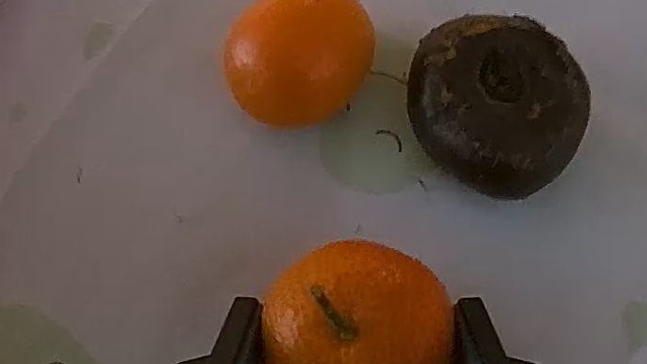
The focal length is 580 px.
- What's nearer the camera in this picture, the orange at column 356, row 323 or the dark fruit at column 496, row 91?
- The orange is closest.
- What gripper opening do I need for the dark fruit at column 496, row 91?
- It's about 4.4 centimeters across.
